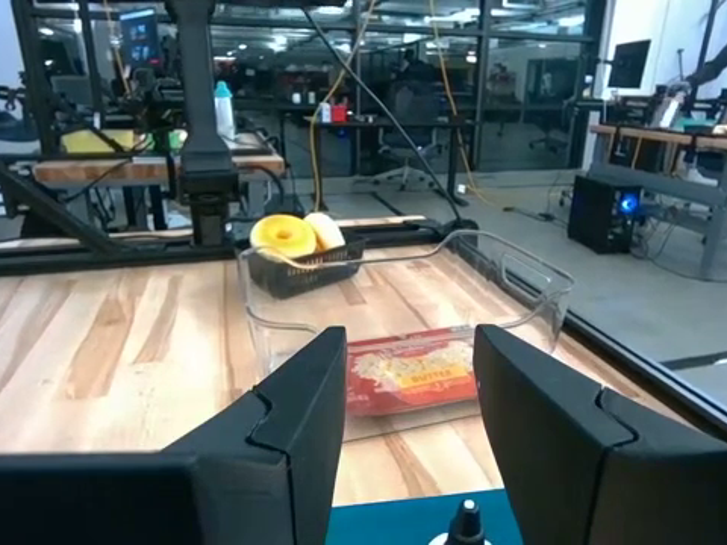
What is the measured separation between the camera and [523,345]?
0.302 ft

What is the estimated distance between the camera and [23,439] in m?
0.365

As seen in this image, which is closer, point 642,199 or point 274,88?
point 642,199

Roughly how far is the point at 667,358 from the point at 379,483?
2161mm

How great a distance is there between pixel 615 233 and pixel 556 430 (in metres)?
3.597

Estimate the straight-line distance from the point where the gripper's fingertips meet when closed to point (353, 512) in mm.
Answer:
162

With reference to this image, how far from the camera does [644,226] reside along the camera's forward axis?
328.7 cm

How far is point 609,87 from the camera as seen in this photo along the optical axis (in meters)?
3.710

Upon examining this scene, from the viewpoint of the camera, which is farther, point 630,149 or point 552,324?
point 630,149

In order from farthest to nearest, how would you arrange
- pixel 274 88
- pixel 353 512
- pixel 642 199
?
pixel 274 88, pixel 642 199, pixel 353 512

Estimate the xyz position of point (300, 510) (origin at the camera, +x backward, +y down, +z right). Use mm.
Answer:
(-68, 33, -9)

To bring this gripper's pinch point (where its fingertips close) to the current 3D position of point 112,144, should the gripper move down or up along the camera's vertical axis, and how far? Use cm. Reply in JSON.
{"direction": "up", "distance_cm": 46.2}

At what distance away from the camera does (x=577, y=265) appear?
3.131 metres

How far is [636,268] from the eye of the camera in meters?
3.070

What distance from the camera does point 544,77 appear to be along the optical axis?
4.941 metres

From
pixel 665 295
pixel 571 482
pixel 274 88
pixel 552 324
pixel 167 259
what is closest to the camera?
pixel 571 482

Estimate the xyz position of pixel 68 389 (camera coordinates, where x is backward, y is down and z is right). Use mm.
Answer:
(-425, 100, -251)

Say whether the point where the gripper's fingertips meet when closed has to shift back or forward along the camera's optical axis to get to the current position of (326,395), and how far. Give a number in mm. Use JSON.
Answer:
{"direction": "back", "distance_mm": 27}

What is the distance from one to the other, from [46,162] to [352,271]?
4.717 ft

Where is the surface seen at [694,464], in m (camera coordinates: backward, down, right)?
(-0.043, 0.017, 0.030)

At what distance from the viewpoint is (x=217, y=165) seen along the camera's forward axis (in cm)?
68.3

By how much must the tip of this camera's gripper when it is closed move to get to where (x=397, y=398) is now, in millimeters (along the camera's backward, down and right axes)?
(-276, 80, 13)

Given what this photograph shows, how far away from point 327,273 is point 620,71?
3909mm

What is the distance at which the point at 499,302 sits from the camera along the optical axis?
0.604m

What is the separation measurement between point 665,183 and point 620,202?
0.929ft

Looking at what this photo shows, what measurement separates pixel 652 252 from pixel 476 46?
101.63 inches

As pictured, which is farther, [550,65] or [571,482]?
[550,65]
